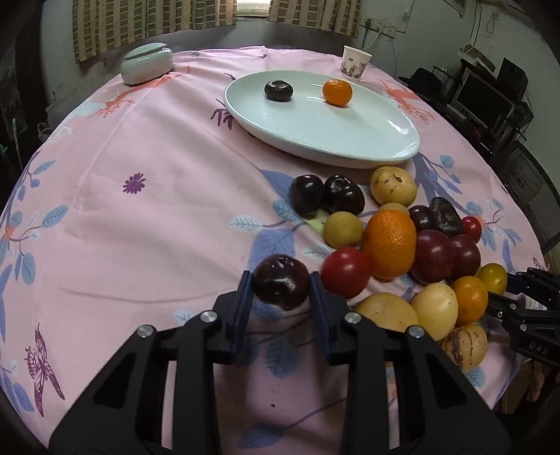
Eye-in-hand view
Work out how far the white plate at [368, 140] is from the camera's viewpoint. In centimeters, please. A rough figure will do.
About 24 centimeters
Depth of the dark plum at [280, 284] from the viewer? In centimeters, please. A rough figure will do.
About 11 centimeters
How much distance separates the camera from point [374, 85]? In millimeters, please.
About 415 millimeters
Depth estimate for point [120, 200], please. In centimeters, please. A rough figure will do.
About 15 centimeters
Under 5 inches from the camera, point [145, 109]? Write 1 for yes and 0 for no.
0
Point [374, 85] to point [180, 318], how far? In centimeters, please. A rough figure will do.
About 58 centimeters
